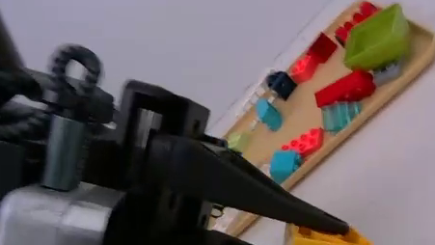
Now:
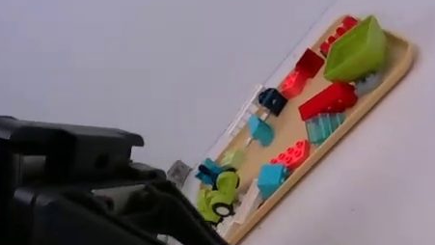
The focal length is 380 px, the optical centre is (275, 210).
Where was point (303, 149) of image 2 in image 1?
[317, 137]
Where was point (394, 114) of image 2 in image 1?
[416, 106]
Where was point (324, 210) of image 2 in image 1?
[341, 200]
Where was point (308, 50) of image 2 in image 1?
[322, 34]
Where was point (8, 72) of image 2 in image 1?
hidden
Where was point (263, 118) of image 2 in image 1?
[270, 101]
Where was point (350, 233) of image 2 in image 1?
[370, 226]
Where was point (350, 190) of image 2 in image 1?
[369, 181]
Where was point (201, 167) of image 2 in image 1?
hidden
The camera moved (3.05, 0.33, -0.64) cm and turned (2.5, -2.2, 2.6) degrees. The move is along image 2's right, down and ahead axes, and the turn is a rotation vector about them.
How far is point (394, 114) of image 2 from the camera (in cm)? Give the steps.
Same point in image 1: (416, 106)
Lens distortion: small
Without the rotation = (416, 106) rotated by (-2.5, 2.2, -2.6) degrees = (427, 116)
Parallax in x = 427 - 394 = 33 px
Pixels from centre = 427 - 275 = 152 px
Depth = (focal length × move right - pixels from centre × move ahead) / parallax = (380 × 3.05 - 152 × (-0.64)) / 33 = (1159 - (-97.28)) / 33 = 1256.28 / 33 = 38.1 cm
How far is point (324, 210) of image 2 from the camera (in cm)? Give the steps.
Same point in image 1: (341, 200)
Lens distortion: small
Without the rotation = (341, 200) rotated by (-2.5, 2.2, -2.6) degrees = (356, 213)
Parallax in x = 356 - 324 = 32 px
Pixels from centre = 356 - 275 = 81 px
Depth = (focal length × move right - pixels from centre × move ahead) / parallax = (380 × 3.05 - 81 × (-0.64)) / 32 = (1159 - (-51.84)) / 32 = 1210.84 / 32 = 37.8 cm
